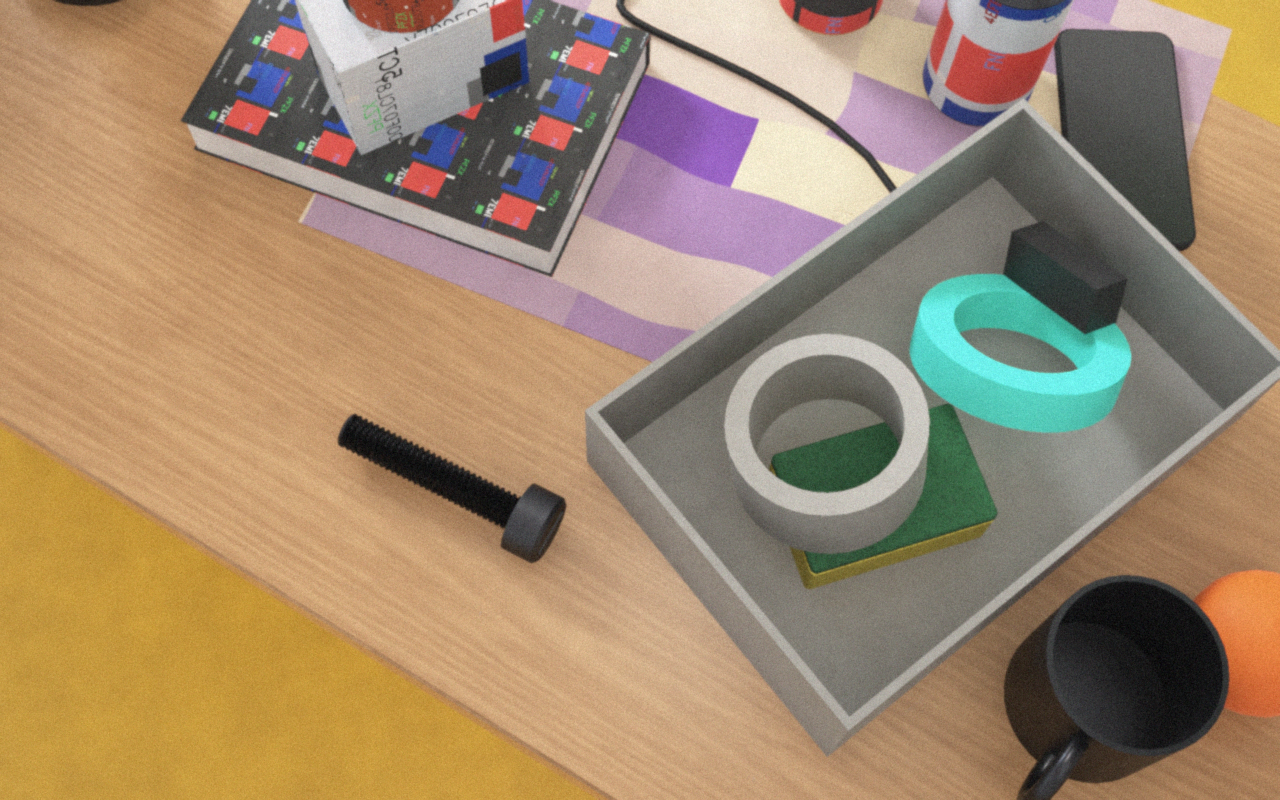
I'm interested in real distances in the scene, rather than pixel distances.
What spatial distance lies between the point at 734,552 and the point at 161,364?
13.10 inches

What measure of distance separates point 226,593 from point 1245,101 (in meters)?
1.216

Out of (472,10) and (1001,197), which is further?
(1001,197)

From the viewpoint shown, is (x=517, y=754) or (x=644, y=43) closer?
(x=644, y=43)

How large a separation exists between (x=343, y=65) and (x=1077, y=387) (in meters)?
0.408

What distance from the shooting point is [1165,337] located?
0.853 metres

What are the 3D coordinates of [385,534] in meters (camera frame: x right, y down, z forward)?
(-0.135, 0.071, 0.817)

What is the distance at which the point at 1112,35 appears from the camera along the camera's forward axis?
3.068 ft

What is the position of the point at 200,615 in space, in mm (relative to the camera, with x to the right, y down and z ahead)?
(-421, 207, 1474)

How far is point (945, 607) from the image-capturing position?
0.804 metres

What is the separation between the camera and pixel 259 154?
0.878 m

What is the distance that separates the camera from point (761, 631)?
2.403 feet

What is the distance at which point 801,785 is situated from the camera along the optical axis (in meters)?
0.772

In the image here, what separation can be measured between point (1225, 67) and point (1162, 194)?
946 mm

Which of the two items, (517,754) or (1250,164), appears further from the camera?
(517,754)

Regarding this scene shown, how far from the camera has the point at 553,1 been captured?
2.987ft

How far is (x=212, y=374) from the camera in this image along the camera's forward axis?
0.850 metres
